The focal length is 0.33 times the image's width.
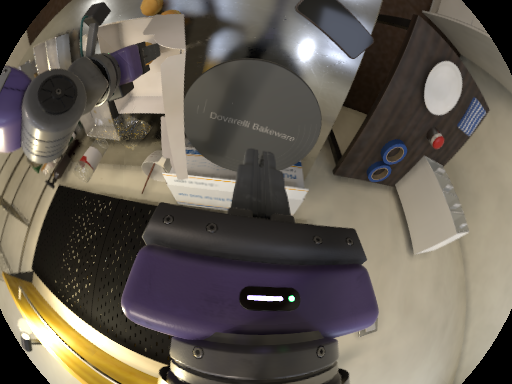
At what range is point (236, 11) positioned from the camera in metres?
0.181

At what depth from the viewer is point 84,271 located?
1.043 feet

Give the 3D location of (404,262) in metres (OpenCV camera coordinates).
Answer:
(0.628, 0.298, 0.477)

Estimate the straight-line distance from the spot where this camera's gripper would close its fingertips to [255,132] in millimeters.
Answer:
152

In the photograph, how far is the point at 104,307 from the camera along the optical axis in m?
0.281

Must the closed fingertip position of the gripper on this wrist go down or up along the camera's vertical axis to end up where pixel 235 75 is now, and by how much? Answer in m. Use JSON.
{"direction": "up", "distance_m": 0.135}

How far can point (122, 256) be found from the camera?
0.385m

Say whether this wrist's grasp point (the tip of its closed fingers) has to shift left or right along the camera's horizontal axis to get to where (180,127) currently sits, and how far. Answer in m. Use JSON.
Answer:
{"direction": "left", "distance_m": 0.088}

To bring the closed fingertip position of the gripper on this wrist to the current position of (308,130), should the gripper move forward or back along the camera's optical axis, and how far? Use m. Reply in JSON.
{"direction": "forward", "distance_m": 0.116}

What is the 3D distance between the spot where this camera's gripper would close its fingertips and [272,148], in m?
0.172

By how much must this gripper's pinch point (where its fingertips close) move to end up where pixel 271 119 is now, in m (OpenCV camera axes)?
(0.024, -0.092, 0.105)

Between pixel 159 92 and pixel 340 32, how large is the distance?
41.9 centimetres

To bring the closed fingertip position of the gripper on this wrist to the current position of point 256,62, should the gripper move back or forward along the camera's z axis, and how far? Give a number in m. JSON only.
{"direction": "forward", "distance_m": 0.026}

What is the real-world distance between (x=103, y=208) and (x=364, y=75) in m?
1.648

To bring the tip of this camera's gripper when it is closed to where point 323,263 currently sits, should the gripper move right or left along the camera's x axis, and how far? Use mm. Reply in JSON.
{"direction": "right", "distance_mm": 25}

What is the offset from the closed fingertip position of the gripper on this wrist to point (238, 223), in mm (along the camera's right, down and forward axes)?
(-8, 38, -86)

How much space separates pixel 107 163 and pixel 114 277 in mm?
536

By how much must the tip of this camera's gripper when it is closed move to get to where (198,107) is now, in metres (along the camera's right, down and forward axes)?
(-0.095, -0.112, 0.090)

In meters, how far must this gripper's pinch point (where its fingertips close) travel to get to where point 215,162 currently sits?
0.227

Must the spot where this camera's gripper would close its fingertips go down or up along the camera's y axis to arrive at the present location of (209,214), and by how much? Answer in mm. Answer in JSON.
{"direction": "down", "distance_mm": 35}
